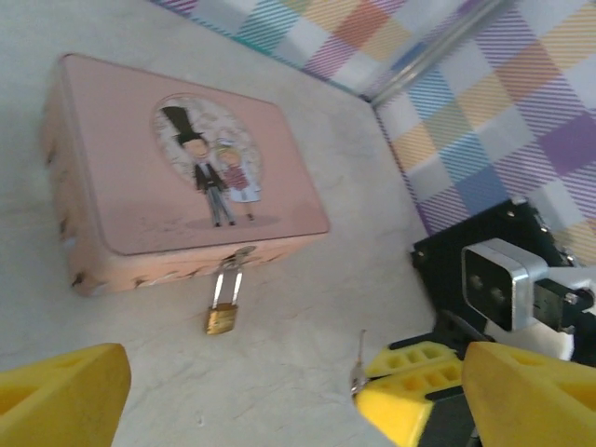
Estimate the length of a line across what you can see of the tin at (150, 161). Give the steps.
Real size: about 25.2 cm
Edges: (50, 182), (291, 132)
Apparent size = sqrt((291 - 50)^2 + (182 - 132)^2) = 246 px
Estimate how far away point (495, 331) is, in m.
0.221
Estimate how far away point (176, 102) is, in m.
0.336
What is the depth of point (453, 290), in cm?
61.2
